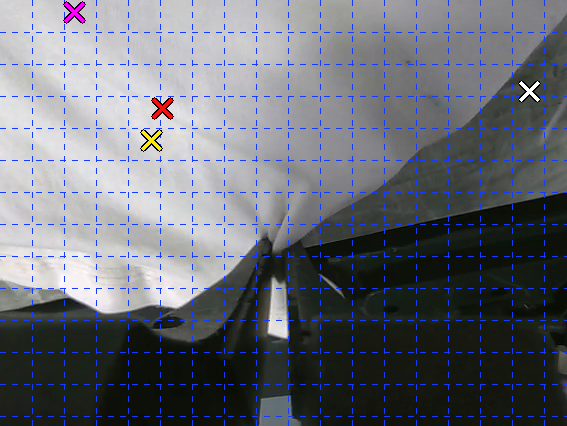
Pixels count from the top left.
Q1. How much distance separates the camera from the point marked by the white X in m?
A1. 0.101 m

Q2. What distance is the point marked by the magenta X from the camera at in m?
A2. 0.095 m

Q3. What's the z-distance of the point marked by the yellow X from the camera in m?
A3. 0.120 m

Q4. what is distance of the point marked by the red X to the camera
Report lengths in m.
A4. 0.112 m

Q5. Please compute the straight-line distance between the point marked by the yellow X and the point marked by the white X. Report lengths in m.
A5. 0.106 m

